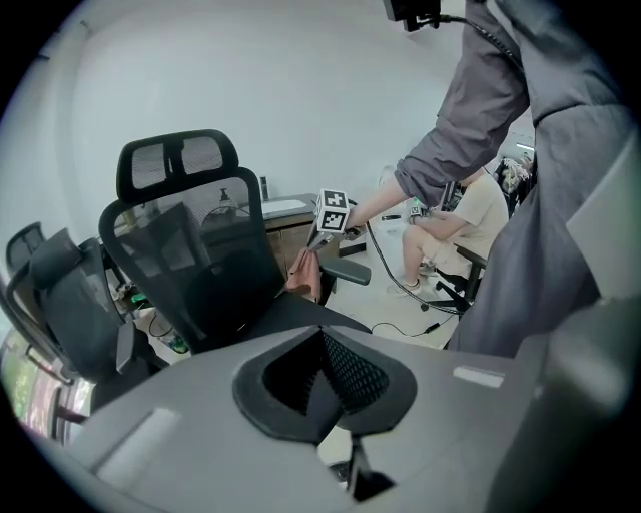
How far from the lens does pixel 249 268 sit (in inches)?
20.94

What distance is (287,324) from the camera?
1.781ft

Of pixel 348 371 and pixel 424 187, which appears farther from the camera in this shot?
pixel 424 187

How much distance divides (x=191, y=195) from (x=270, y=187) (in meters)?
0.859

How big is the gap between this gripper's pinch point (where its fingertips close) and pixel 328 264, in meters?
0.401

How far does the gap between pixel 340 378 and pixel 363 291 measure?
1.227m

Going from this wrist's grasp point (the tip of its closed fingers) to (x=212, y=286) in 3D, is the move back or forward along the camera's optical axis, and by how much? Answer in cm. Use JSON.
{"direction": "forward", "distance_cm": 31.0}

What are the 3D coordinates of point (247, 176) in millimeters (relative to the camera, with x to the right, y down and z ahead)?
(-278, -289, 507)

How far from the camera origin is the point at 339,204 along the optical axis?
0.337 m

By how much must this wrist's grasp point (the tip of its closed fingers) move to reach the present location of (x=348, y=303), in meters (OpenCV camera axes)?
(0.205, 0.345, 1.033)

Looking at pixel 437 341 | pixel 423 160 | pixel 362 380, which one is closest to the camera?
pixel 362 380

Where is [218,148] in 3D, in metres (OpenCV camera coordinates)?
(-0.326, -0.332, 0.371)

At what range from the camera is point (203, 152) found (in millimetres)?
349

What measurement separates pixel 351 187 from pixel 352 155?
0.309 meters

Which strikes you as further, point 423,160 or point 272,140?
point 272,140

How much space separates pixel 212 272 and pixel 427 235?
1088 mm

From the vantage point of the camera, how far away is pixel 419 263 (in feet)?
3.071

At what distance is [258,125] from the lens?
871 mm

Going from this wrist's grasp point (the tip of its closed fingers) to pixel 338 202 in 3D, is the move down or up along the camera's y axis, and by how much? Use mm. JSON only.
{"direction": "up", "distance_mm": 170}

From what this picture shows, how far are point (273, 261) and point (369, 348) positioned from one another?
59.0cm

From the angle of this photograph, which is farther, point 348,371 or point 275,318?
point 275,318

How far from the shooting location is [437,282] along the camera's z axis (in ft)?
3.970

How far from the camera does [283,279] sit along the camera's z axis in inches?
27.07

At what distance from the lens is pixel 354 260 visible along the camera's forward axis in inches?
64.75

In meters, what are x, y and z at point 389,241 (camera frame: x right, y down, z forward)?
(0.634, -0.099, 1.332)

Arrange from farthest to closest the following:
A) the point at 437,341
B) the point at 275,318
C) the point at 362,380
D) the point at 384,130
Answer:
the point at 384,130, the point at 437,341, the point at 275,318, the point at 362,380

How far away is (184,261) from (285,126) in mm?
1168
